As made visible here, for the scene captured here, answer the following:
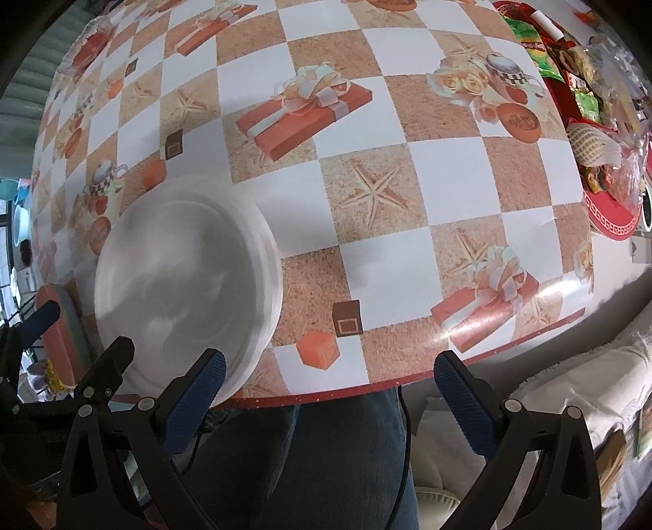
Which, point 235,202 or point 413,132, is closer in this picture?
point 235,202

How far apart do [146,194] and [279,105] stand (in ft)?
0.364

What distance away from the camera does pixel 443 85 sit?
13.7cm

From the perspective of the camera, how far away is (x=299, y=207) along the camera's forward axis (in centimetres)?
16.4

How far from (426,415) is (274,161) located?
2.837 ft

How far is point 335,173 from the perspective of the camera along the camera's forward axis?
6.22 inches

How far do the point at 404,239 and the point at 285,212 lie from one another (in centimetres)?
8.2

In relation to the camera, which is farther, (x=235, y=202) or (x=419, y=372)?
(x=419, y=372)

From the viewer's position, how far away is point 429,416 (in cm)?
71.0

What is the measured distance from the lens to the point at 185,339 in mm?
150

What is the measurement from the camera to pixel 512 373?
2.385 ft

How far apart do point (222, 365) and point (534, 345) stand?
1066 mm

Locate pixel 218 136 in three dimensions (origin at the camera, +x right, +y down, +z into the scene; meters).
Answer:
(-0.082, -0.109, 0.157)

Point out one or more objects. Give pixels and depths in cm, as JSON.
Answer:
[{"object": "white plate", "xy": [187, 277], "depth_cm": 15.4}]

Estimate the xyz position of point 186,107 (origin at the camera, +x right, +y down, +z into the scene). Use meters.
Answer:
(-0.119, -0.146, 0.153)

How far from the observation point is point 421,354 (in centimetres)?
17.6

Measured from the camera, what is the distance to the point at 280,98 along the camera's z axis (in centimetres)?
14.9
